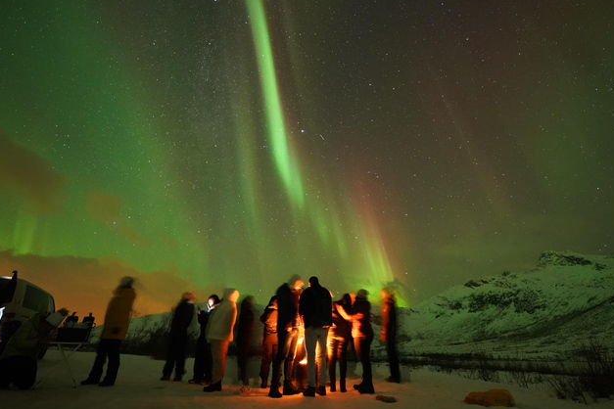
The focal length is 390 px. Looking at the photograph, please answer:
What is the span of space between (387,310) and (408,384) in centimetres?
235

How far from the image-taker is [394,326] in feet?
30.5

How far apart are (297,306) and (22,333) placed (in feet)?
14.5

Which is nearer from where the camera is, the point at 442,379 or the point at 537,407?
the point at 537,407

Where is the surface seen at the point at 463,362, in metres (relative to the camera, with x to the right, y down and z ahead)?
(15.71, 16.04, 38.72)

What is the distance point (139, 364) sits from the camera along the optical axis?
1445 centimetres

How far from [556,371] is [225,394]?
86.5 ft

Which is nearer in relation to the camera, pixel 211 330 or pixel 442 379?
pixel 211 330

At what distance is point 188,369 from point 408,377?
8.27m

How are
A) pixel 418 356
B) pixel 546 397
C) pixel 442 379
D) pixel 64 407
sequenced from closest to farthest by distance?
pixel 64 407, pixel 546 397, pixel 442 379, pixel 418 356

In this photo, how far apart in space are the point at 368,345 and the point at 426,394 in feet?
5.42

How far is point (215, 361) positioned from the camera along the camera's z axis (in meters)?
7.51

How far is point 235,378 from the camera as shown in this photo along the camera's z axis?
1010cm

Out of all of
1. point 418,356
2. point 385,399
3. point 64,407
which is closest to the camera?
point 64,407

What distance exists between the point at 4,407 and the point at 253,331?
14.0 ft

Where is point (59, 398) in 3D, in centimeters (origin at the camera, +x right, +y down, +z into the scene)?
(-342, 273, 572)

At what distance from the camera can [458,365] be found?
104 ft

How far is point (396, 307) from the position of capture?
9578mm

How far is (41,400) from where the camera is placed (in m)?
5.53

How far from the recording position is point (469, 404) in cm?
705

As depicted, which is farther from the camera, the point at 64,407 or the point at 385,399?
the point at 385,399

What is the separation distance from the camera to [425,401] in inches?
284

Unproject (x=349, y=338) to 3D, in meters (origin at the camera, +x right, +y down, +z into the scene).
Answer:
(0.91, 2.88, 8.32)
